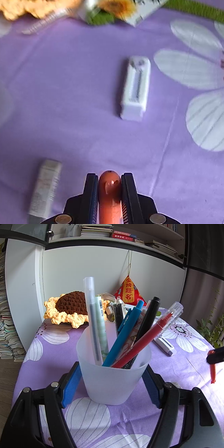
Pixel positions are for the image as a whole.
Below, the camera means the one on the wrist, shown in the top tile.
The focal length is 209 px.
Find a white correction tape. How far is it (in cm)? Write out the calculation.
Pixel: (136, 87)
Opposite edges: (123, 86), (148, 90)
Apparent size = sqrt((148 - 123)^2 + (90 - 86)^2) = 25 px
True size ≈ 2.6 cm
Depth = focal length * true size / apparent size = 209 * 2.6 / 25 = 21.7 cm
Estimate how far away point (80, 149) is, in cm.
19.9
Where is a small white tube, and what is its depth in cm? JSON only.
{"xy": [45, 192], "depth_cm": 17.3}
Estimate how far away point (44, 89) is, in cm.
23.4
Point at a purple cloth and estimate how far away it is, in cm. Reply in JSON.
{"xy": [178, 158], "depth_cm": 18.8}
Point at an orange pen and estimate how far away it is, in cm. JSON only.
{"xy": [109, 216], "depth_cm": 11.9}
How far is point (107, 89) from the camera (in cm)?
22.8
